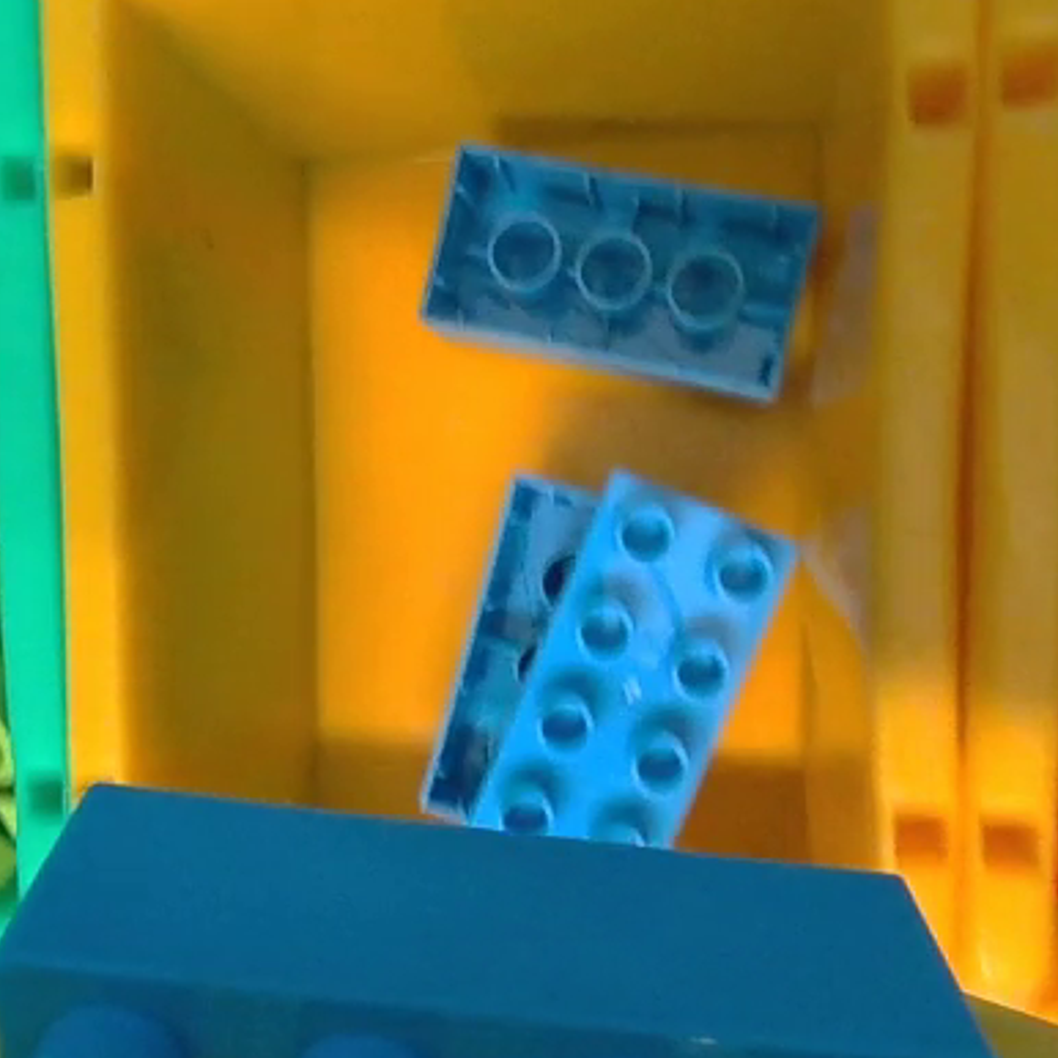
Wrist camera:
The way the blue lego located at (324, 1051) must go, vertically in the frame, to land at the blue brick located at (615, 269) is up.
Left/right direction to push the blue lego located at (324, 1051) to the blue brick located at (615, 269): right.
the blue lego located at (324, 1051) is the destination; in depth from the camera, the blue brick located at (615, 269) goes closer
